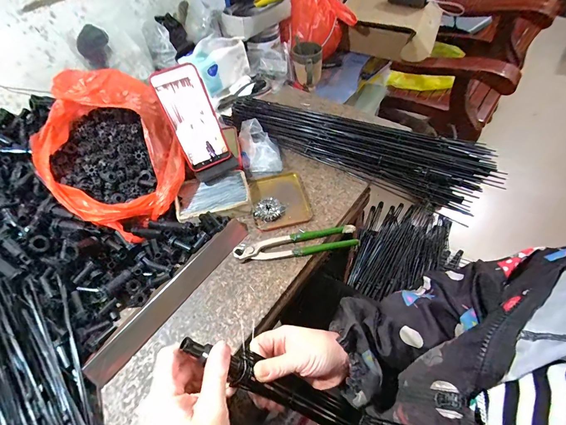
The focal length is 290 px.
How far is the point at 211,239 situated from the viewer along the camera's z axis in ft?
1.583

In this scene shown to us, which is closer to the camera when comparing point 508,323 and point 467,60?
point 508,323

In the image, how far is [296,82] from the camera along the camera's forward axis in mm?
850

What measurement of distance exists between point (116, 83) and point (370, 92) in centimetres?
81.8

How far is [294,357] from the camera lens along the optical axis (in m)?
0.307

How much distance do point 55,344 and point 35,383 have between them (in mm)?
46

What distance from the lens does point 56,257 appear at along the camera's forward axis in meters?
0.432

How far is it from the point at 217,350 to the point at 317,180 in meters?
0.383

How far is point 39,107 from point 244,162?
44.4 centimetres

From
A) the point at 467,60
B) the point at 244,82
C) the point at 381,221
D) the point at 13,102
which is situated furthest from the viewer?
the point at 381,221

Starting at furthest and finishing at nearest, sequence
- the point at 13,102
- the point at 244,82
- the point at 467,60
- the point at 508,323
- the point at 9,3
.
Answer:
1. the point at 467,60
2. the point at 244,82
3. the point at 13,102
4. the point at 9,3
5. the point at 508,323

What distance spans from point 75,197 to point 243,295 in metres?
0.299

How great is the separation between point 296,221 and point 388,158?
216 millimetres

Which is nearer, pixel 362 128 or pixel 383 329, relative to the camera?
pixel 383 329

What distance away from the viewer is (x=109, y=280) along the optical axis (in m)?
0.443

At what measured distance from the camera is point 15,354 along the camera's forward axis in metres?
0.353

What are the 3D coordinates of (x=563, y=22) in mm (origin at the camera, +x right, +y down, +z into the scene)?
(1726, -1168, 1780)

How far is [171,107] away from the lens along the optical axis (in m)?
0.470

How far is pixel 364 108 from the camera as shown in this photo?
1.063 metres

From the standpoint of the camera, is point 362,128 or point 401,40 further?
point 401,40

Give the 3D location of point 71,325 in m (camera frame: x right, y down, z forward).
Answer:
(-0.288, 0.154, 0.394)

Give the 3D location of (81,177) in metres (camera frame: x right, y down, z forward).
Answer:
(-0.331, -0.057, 0.475)

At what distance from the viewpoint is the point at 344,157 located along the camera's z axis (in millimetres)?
577
